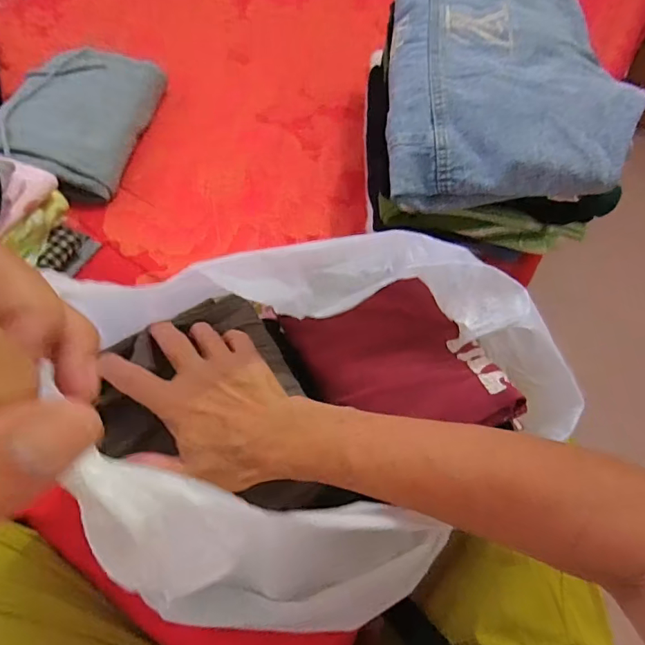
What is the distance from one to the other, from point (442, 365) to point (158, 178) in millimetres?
524

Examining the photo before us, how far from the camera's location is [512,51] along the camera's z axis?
0.525 metres

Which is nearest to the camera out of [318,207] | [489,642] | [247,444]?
[247,444]

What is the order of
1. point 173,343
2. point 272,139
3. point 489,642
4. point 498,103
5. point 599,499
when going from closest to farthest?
1. point 599,499
2. point 173,343
3. point 489,642
4. point 498,103
5. point 272,139

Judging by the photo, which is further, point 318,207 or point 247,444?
point 318,207

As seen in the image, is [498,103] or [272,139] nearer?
[498,103]

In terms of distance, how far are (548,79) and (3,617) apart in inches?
27.97

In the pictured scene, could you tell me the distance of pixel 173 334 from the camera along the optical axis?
0.377m

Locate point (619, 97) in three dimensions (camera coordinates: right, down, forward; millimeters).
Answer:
(296, -224, 444)

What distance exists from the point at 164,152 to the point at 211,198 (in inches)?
5.01

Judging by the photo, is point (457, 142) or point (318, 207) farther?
point (318, 207)

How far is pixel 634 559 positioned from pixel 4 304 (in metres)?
0.272

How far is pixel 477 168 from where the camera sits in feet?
1.493

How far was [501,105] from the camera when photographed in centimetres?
46.7

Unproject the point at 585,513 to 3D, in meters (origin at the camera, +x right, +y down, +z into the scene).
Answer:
(0.131, 0.095, 0.221)

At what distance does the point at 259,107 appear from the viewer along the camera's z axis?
790 mm

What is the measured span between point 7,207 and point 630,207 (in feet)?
5.755

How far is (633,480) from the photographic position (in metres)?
0.226

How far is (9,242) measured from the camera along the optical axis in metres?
0.519

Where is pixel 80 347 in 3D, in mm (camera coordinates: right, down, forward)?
(-78, 8, 158)

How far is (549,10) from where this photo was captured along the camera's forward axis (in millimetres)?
606

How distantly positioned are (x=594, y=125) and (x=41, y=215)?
59.2 cm

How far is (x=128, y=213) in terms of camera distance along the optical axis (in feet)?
2.185
